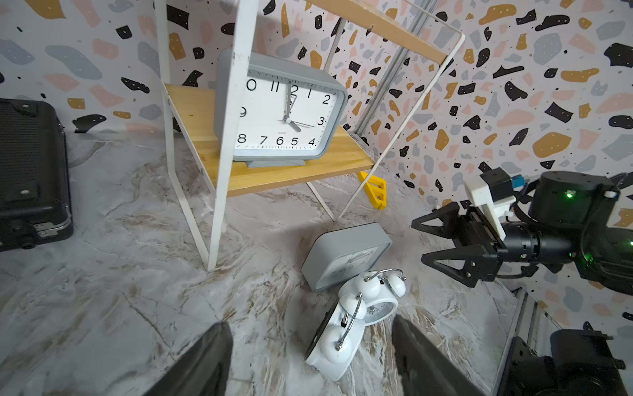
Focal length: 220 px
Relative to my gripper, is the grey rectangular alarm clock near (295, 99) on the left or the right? left
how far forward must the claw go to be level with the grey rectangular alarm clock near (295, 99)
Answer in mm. ~206 millimetres
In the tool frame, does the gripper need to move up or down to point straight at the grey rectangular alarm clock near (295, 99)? up
